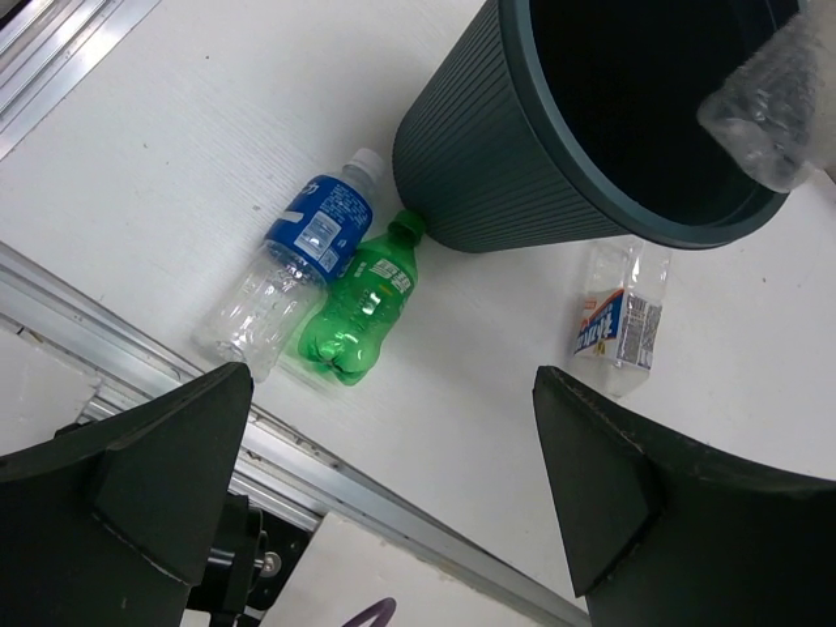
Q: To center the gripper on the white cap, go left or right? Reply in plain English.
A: Left!
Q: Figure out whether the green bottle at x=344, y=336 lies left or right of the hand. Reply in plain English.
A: Left, no doubt.
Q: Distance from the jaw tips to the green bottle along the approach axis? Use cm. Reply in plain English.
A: 15.6 centimetres from the fingertips.
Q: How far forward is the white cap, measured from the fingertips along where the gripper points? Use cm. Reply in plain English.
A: Around 28.7 centimetres forward.
